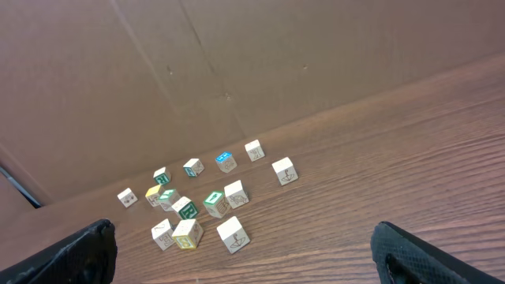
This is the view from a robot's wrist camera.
Right now, the pale block at (235, 239) is 26 cm from the gripper tips.
